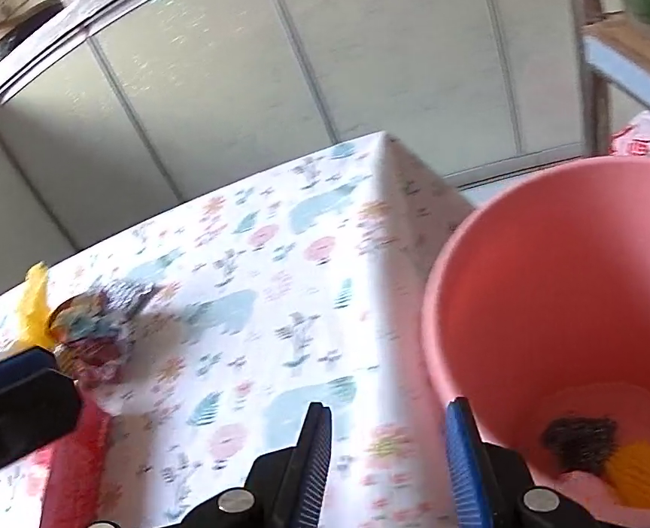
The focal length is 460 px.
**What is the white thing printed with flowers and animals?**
A tablecloth

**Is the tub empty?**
No, there are things inside.

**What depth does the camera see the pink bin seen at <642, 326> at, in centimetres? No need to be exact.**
Looks like 30 centimeters.

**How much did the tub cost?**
I can't tell its price from the photo.

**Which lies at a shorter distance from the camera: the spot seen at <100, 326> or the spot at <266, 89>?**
the spot seen at <100, 326>

